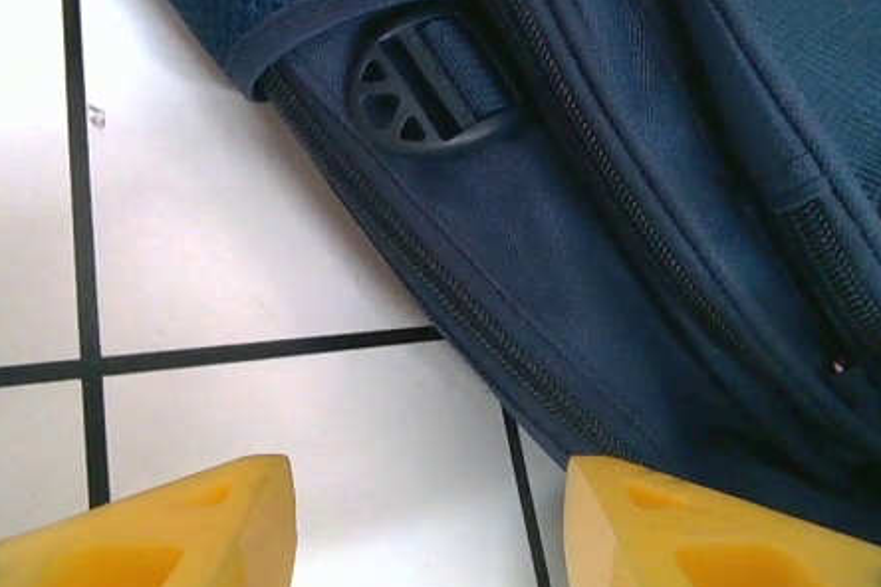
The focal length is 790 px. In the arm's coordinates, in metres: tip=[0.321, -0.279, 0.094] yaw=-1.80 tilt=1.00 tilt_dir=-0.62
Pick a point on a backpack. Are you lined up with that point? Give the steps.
Backpack: pixel (681, 84)
Where the gripper would land if lowered straight down: (218, 520)
Error right in the picture ≈ 0.060 m
Error up in the picture ≈ 0.080 m
Picture right, in the arm's axes = (cos(yaw), sin(yaw)) = (cos(-1.80), sin(-1.80)) = (-0.227, -0.974)
Picture up, in the arm's axes = (-sin(yaw), cos(yaw)) = (0.974, -0.227)
Move = error right × picture right + error up × picture up = 0.060 × (-0.227, -0.974) + 0.080 × (0.974, -0.227) = (0.064, -0.077) m
Goal = tip + move = (0.321, -0.279) + (0.064, -0.077) = (0.385, -0.356) m
Distance to move = √(0.064² + (-0.077)²) = 0.100 m
Lined up (within 0.02 m)? 0.100 ≥ 0.02, so no
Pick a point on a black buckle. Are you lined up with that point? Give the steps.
Black buckle: pixel (423, 92)
Where the gripper would land if lowered straight down: (218, 520)
Error right in the picture ≈ 0.019 m
Error up in the picture ≈ 0.081 m
Picture right, in the arm's axes = (cos(yaw), sin(yaw)) = (cos(-1.80), sin(-1.80)) = (-0.227, -0.974)
Picture up, in the arm's axes = (-sin(yaw), cos(yaw)) = (0.974, -0.227)
Move = error right × picture right + error up × picture up = 0.019 × (-0.227, -0.974) + 0.081 × (0.974, -0.227) = (0.075, -0.037) m
Goal = tip + move = (0.321, -0.279) + (0.075, -0.037) = (0.396, -0.316) m
Distance to move = √(0.075² + (-0.037)²) = 0.084 m
Lined up (within 0.02 m)? 0.084 ≥ 0.02, so no
